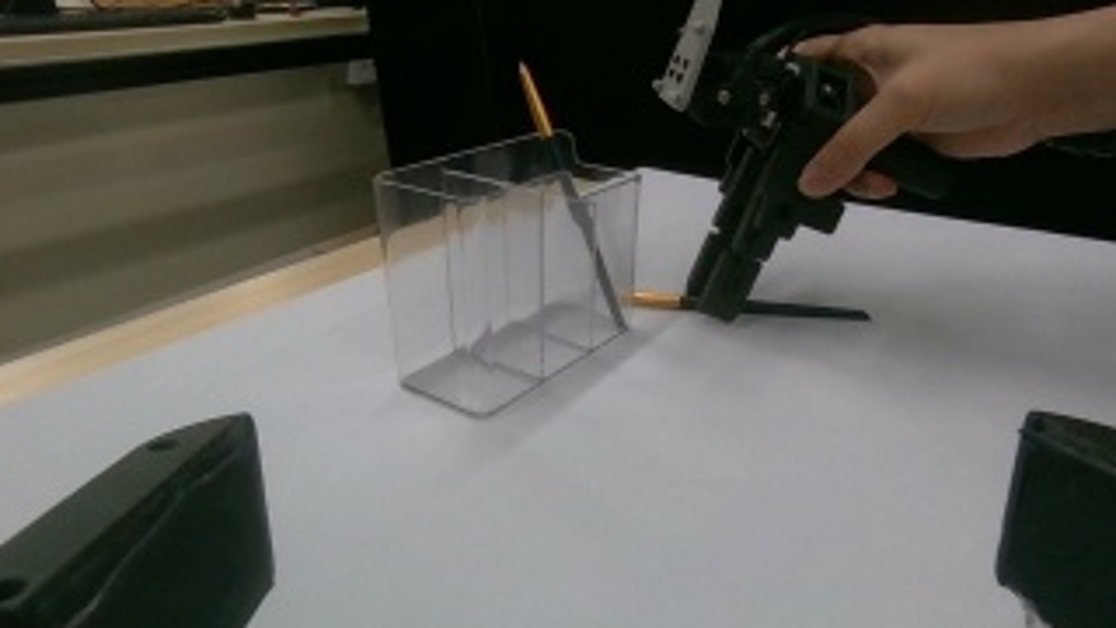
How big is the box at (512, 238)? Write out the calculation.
Physical size ≈ 12.7 cm
Opposite edges: (501, 144), (530, 390)
Size in pixels = √((530 - 501)² + (390 - 144)²) = 248 px
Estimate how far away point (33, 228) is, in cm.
130.9
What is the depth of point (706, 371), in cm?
37.8
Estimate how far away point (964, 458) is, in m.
0.31
